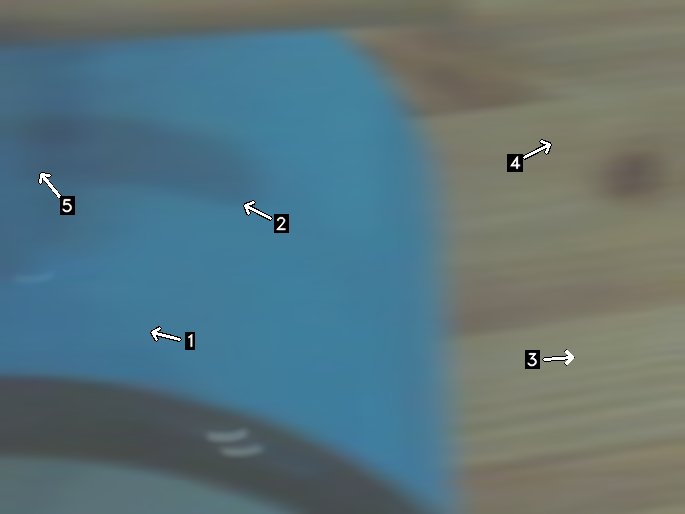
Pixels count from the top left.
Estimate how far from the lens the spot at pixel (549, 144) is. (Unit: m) 0.437
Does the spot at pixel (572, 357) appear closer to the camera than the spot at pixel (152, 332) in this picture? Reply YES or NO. NO.
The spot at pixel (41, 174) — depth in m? 0.146
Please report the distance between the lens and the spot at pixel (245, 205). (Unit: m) 0.148
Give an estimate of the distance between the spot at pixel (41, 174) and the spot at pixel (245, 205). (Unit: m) 0.019
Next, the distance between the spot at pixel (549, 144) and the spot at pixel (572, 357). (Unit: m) 0.075
